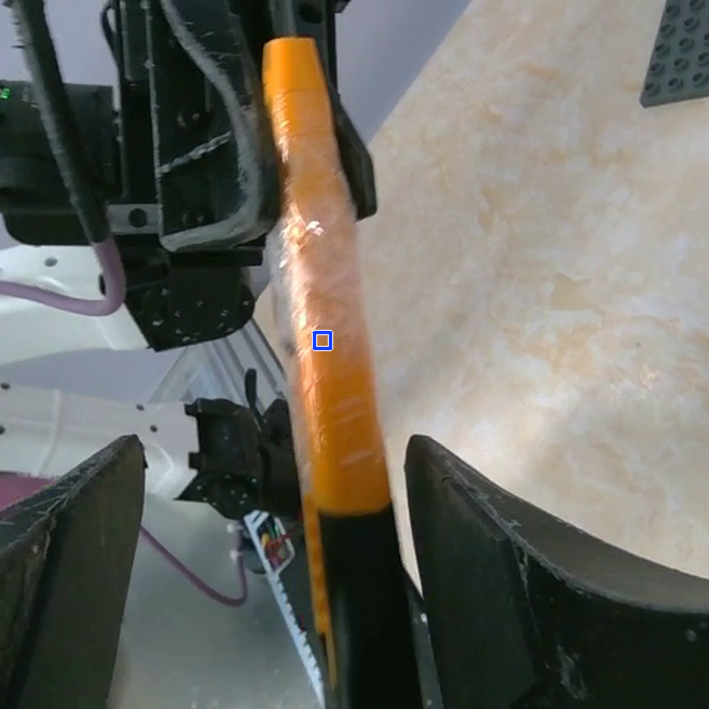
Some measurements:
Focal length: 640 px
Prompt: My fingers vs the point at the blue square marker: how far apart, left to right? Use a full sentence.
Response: Relative to the jaws, the side-to-side position of the point at the blue square marker is 10 millimetres to the right.

